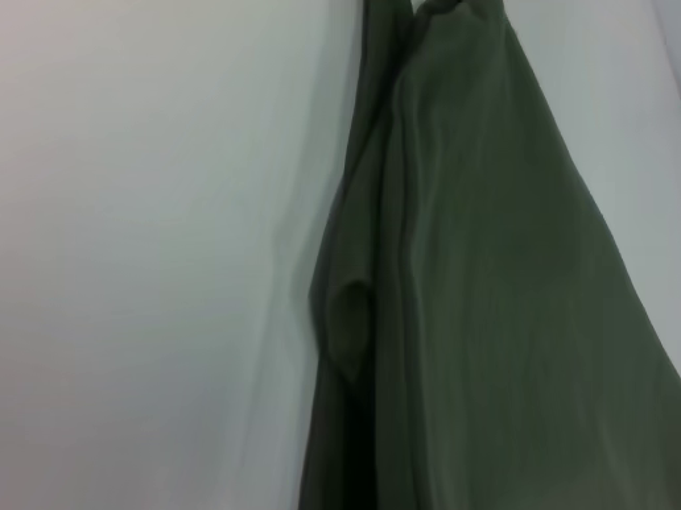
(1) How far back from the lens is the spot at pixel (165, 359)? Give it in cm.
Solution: 15.9 cm
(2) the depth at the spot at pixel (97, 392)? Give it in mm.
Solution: 143 mm
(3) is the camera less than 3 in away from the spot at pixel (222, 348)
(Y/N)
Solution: N
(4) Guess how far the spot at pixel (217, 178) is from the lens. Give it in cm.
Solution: 18.6 cm
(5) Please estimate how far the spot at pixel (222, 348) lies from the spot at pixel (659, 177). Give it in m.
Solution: 0.750 m
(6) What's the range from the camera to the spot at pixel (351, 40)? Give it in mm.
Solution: 261 mm
